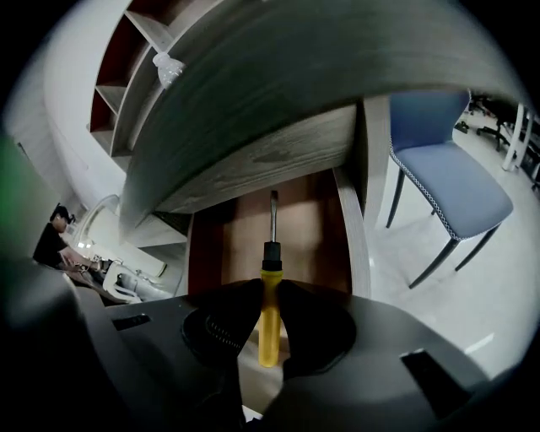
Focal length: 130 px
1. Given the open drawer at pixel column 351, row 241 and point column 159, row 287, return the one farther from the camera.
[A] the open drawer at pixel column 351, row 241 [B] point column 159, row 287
[B]
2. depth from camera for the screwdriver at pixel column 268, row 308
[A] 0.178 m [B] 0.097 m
[B]
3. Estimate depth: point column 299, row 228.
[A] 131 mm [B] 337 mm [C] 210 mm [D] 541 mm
[A]
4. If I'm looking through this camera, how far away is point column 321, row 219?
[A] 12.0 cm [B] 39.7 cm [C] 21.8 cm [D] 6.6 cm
[A]
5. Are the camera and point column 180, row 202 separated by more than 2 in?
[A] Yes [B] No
[A]
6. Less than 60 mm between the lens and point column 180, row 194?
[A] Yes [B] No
[B]
